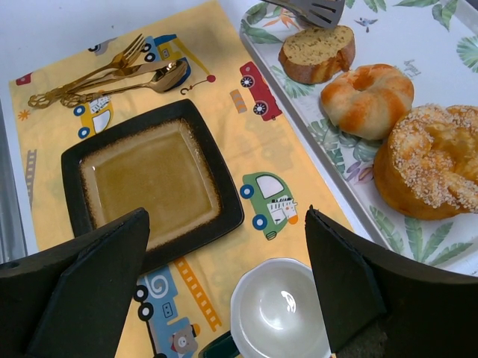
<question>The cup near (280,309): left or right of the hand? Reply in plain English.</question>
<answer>Right, as far as I can tell.</answer>
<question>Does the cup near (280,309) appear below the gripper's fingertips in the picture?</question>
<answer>Yes.</answer>
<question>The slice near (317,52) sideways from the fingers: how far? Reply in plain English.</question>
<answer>4.4 in to the right.</answer>
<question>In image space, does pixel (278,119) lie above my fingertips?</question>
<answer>Yes.</answer>
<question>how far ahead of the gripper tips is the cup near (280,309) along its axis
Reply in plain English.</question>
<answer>About 0.4 in.</answer>
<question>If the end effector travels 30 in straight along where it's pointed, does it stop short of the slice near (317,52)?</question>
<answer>No</answer>
